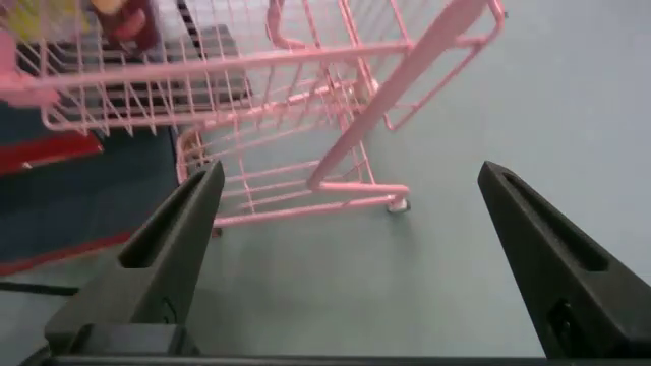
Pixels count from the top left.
Pixel [84, 142] — depth?
Answer: ~52.5cm.
Which is farther from the spot the photo was taken from, pixel [535, 21] or pixel [388, 181]?
Answer: Pixel [535, 21].
Using depth, how far is pixel [507, 314] from pixel [388, 181]?
Answer: ~54.2cm.
Range to pixel [628, 84]?
Answer: ~133.3cm.
